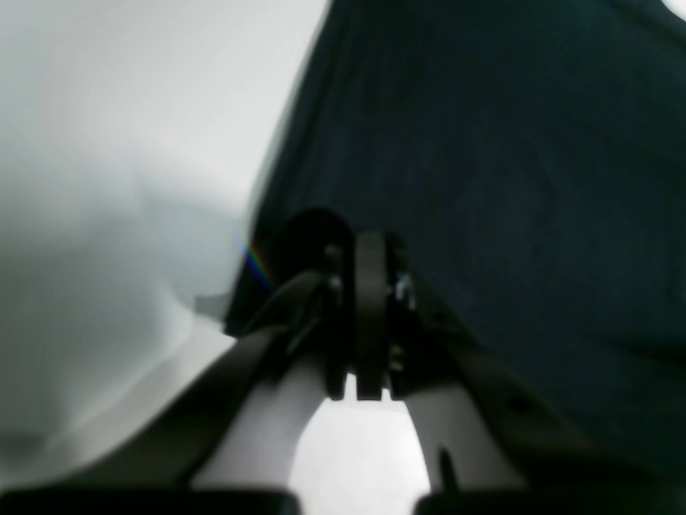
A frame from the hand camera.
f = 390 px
Which has the larger distance to the camera, point x=94, y=413 or point x=679, y=315? When point x=94, y=413 and point x=679, y=315 are compared by camera distance, the farther is point x=679, y=315.
Say the depth of point x=143, y=177. [centimetres] The range from the camera to point x=143, y=177 is 18.6 cm.
Would you say point x=468, y=34 lies more than 14 cm from where the camera is? yep
Let me know the depth of point x=347, y=469. [centimetres] The depth of point x=347, y=469 is 18.6 cm.
Please identify which of point x=464, y=68 and point x=38, y=398 is nearest the camera. From the camera's viewpoint, the closer of point x=464, y=68 and point x=38, y=398 is point x=38, y=398.
I'd like to know the distance between point x=347, y=469 and point x=468, y=34. [centimetres] The 3D distance between point x=347, y=469 and point x=468, y=34 comes to 28.3 cm.
Q: distance between point x=38, y=398 and point x=464, y=68, in centimetres? The actual distance between point x=38, y=398 and point x=464, y=68 is close to 29.6 cm.
need distance point x=679, y=315 to point x=143, y=177
[centimetres] The segment joining point x=679, y=315 and point x=143, y=177 has a length of 33.7 cm.
